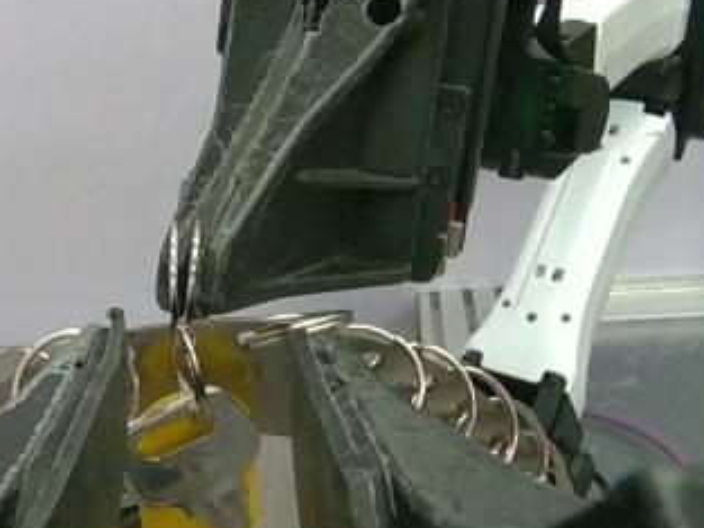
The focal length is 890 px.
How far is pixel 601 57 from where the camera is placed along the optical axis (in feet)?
1.41

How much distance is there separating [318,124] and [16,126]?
640 millimetres

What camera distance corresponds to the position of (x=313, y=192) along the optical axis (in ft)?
0.62

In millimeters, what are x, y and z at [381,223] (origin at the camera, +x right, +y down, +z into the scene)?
(7, -10, 218)

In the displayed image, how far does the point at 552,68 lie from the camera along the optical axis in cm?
33.2

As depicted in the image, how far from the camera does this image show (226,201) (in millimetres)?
166

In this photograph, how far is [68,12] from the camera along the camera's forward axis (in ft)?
2.27

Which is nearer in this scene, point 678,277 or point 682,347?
point 682,347

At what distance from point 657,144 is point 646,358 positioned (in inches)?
9.57

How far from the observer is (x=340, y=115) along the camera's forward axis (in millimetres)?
195

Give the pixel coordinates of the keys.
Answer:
[205, 495]

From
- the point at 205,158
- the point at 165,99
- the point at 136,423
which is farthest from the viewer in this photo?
the point at 165,99

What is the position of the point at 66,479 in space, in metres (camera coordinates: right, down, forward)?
(-0.028, 0.021, 0.083)

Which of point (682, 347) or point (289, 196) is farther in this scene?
point (682, 347)

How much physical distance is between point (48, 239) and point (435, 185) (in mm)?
654

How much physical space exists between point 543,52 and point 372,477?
0.28 meters

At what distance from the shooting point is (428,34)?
0.21 metres

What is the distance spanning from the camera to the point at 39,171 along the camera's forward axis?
765 millimetres
